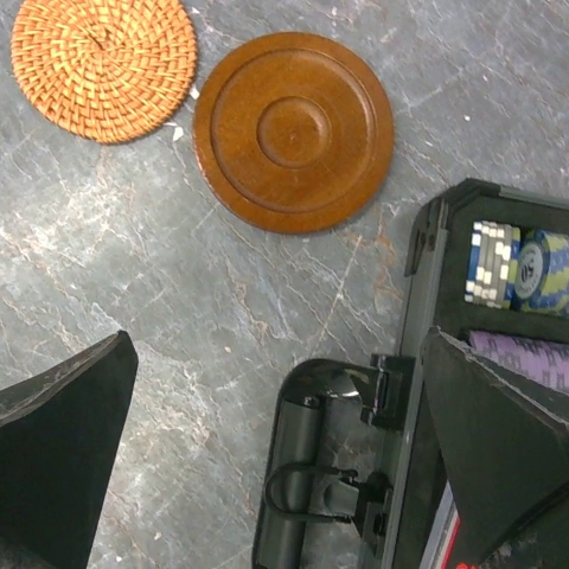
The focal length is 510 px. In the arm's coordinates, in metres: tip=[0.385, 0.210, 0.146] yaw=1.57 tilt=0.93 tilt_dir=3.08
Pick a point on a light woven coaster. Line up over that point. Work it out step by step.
Light woven coaster: pixel (102, 52)
Going straight down, the gripper lands at: (258, 325)
Error right in the image ≈ -0.085 m
Error up in the image ≈ 0.147 m
Image right, in the arm's axes = (cos(yaw), sin(yaw)) = (cos(1.57), sin(1.57)) = (0.001, 1.000)
Image up, in the arm's axes = (-sin(yaw), cos(yaw)) = (-1.000, 0.001)
Move = error right * image right + error up * image up = -0.085 * (0.001, 1.000) + 0.147 * (-1.000, 0.001) = (-0.147, -0.085) m
Target = tip + move = (0.385, 0.210) + (-0.147, -0.085) = (0.238, 0.125) m
Length of the move = sqrt((-0.147)^2 + (-0.085)^2) = 0.170 m
Lined up before moving (within 0.02 m)? 0.170 >= 0.02, so no
